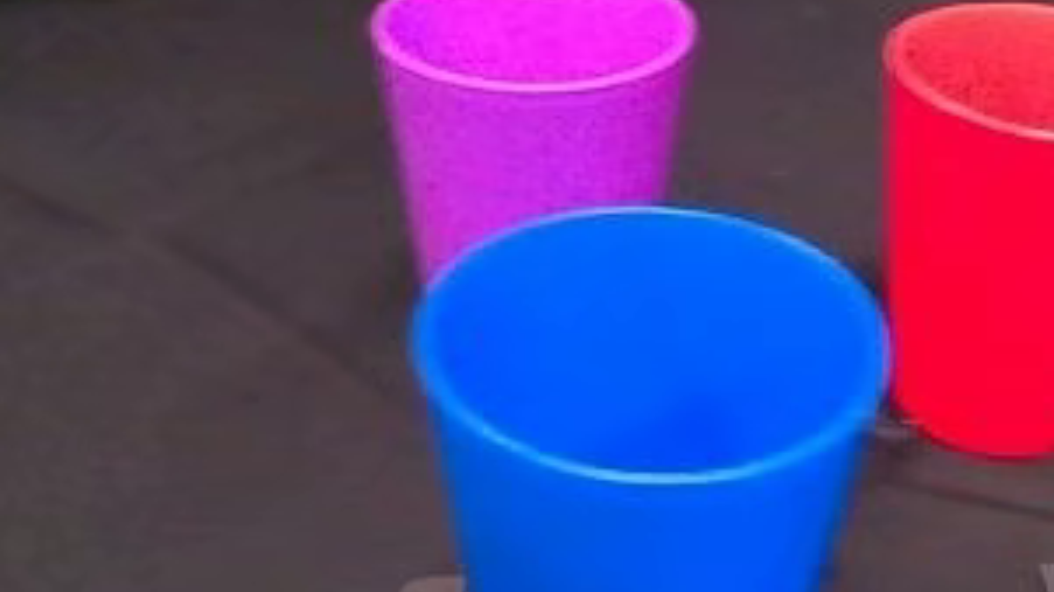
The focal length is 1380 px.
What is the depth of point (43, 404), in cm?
29.4
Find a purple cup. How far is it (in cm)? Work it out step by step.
Pixel: (534, 110)
Edge pixels: (393, 133), (684, 75)
Apparent size = sqrt((684 - 393)^2 + (133 - 75)^2) = 297 px
Actual size ≈ 5.9 cm
Distance from the camera = focal length * actual size / apparent size = 1380 * 5.9 / 297 = 27.4 cm
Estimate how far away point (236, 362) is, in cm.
30.9
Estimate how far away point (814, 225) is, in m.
0.374
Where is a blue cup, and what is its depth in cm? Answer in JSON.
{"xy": [653, 509], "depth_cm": 16.1}
